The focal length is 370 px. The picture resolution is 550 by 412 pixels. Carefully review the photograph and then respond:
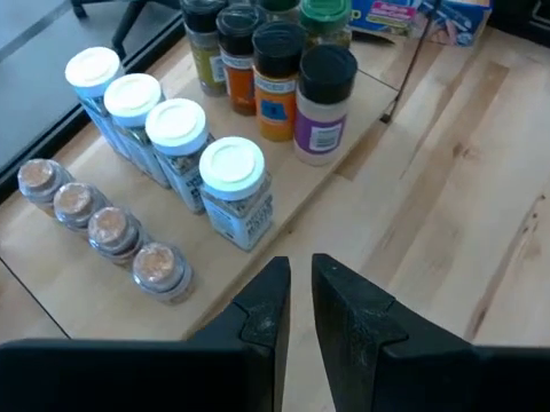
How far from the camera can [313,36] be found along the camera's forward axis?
333 mm

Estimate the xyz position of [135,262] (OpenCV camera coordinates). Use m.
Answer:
(-0.105, 0.043, 0.275)

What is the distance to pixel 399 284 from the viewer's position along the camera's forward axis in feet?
1.211

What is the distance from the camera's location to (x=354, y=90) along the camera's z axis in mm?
422

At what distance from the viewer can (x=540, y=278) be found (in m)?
0.370

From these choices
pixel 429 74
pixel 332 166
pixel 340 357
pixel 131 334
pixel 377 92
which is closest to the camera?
pixel 340 357

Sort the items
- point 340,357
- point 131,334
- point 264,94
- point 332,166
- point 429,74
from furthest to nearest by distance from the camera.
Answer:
point 429,74 > point 332,166 > point 264,94 > point 131,334 > point 340,357

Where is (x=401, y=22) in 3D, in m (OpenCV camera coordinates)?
(0.170, -0.248, 0.504)

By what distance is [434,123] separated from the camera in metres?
0.456

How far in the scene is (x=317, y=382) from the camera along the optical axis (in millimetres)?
331

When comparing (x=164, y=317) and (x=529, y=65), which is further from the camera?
(x=529, y=65)

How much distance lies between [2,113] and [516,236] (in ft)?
6.054

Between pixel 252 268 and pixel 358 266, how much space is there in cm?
10.7

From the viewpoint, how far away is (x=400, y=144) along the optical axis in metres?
0.443

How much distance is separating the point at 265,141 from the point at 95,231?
0.627 ft

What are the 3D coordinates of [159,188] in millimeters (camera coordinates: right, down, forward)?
(-116, -18, 370)

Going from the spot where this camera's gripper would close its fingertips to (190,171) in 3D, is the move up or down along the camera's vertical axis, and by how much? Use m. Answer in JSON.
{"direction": "up", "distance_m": 0.047}

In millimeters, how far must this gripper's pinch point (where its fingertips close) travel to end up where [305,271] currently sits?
271

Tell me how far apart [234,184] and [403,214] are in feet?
0.749

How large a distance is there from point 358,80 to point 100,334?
0.372 meters

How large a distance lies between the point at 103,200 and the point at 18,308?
0.160m

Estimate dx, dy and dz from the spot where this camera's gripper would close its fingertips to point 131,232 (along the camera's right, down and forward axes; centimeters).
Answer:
(-12.2, 0.2, 18.3)

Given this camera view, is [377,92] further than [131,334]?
Yes

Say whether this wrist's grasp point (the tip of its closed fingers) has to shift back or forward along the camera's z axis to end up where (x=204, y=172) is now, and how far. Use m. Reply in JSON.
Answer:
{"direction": "forward", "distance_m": 0.141}

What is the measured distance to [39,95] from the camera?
155.1 centimetres

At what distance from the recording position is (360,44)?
1.697 feet
